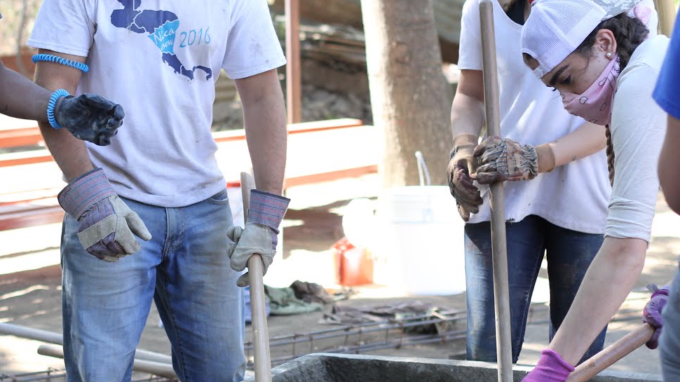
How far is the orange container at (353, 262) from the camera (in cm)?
707.0
